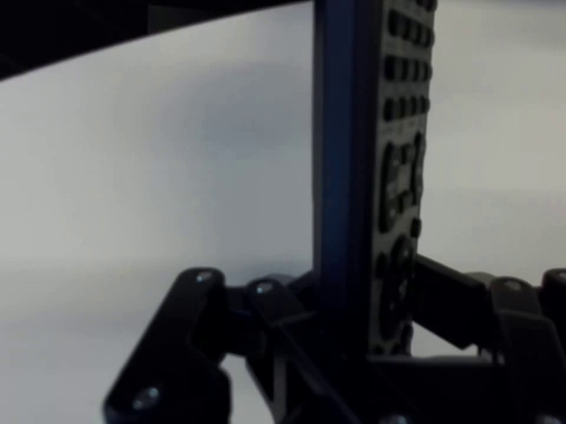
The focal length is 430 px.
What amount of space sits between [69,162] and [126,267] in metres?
0.054

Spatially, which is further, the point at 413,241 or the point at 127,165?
the point at 127,165

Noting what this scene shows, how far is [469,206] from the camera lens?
8.63 inches

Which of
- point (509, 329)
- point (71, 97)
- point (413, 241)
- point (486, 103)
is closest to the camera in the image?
point (509, 329)

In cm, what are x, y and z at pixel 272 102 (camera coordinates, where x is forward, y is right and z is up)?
(20.0, -0.5, 5.1)

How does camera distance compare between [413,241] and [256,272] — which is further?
[256,272]

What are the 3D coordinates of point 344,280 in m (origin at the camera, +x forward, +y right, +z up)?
(0.099, 0.014, -0.016)

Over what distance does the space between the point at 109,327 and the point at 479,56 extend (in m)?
0.221

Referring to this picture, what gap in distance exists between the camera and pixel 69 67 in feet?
0.620

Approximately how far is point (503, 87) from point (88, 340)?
0.776ft

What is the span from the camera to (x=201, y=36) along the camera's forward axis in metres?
0.193

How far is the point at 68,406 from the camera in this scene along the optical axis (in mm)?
214

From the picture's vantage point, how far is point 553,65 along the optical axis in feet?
0.694

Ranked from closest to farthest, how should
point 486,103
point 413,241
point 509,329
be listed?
point 509,329
point 413,241
point 486,103

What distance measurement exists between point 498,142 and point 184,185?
156 mm

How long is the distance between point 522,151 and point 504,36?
0.057 m

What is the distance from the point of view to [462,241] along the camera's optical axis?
22.2 centimetres

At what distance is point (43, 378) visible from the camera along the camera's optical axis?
8.28 inches

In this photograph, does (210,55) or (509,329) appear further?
(210,55)

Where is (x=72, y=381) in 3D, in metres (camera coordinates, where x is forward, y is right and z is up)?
(0.212, -0.103, -0.083)

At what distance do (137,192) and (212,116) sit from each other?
0.162 feet

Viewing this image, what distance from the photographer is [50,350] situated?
0.208m

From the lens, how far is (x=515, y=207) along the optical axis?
0.222 metres
